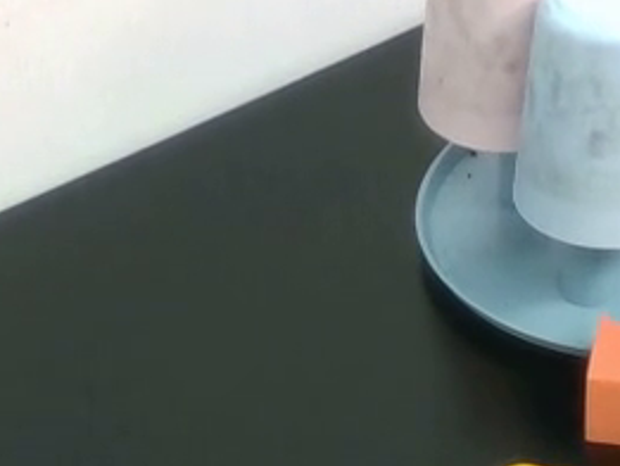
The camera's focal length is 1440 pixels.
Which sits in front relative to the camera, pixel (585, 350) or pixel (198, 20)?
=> pixel (585, 350)
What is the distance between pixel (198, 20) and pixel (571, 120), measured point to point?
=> 23.8 cm
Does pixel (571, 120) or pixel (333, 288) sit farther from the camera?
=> pixel (333, 288)
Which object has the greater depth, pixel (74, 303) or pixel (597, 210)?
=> pixel (74, 303)
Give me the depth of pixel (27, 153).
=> 68.6 cm
